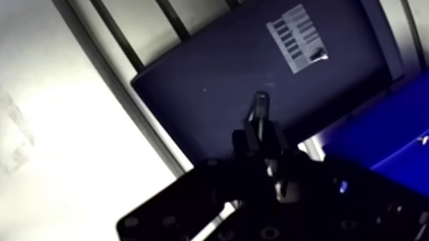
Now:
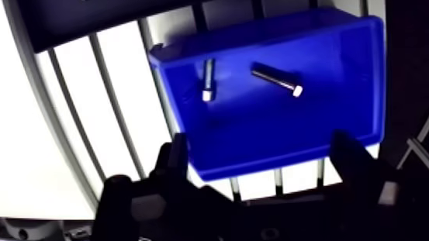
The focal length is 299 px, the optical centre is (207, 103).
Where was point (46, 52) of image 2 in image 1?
hidden
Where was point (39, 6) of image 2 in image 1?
[195, 142]
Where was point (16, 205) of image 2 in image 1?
out of view
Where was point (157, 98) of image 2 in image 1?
hidden
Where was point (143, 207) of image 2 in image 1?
on the gripper
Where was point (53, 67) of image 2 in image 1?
hidden
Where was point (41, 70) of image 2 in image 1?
hidden
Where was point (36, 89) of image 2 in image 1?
hidden
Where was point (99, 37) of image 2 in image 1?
hidden
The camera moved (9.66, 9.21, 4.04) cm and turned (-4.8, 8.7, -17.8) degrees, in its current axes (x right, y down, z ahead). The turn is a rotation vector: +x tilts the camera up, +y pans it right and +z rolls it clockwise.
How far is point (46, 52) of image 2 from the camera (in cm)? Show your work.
Same point in image 1: hidden, so can't triangulate
Depth ≈ 26.3 cm
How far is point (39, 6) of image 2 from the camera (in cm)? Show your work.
Same point in image 1: (195, 142)
Lens distortion: too large to triangulate
Depth ≈ 23.4 cm
